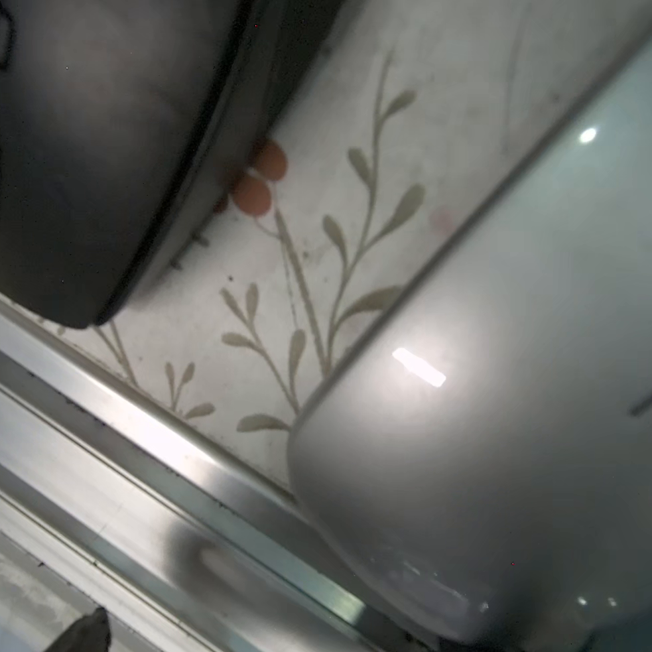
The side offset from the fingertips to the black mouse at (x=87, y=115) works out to 0.027 metres left.
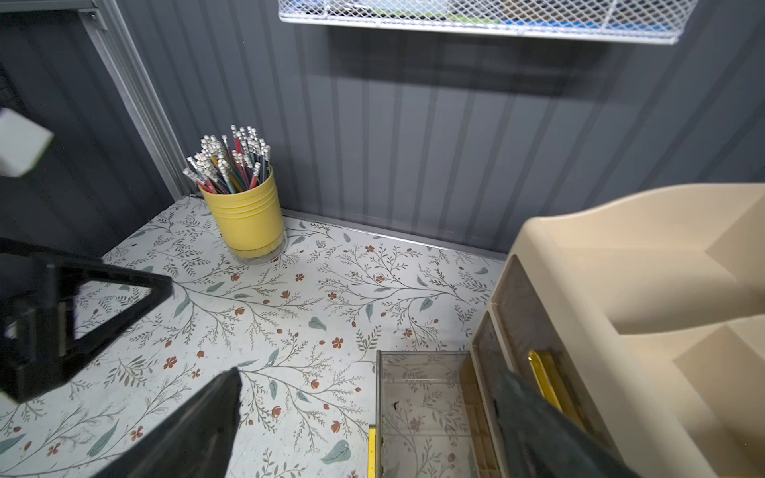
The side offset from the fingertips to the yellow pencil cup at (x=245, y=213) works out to 0.204 metres left.
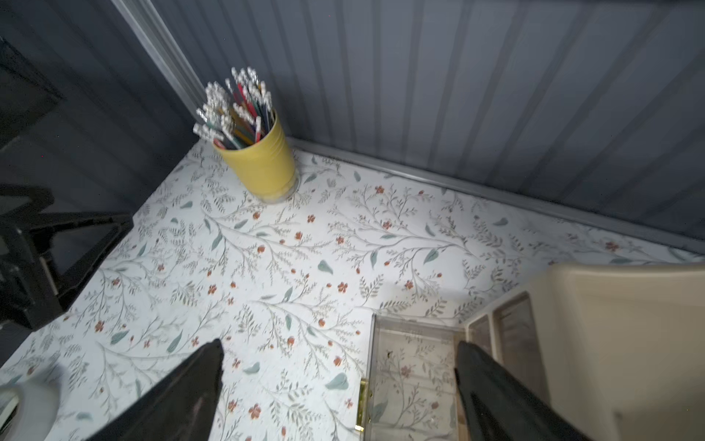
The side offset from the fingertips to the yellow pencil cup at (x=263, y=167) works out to 0.134 metres left.
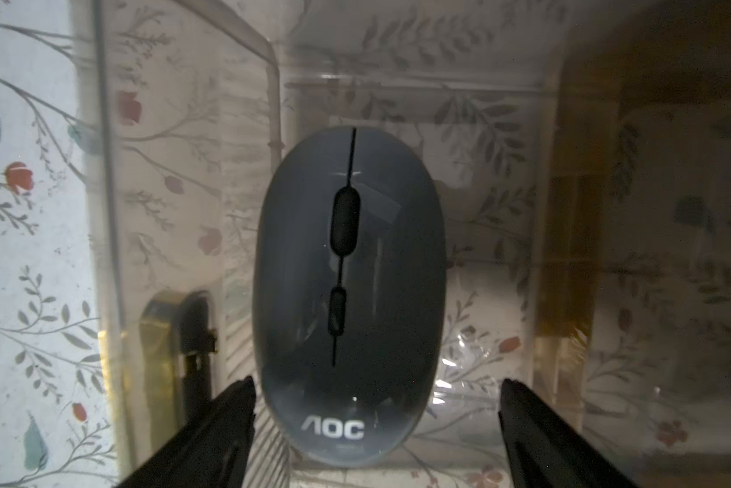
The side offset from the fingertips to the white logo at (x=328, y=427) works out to 0.014 metres left.
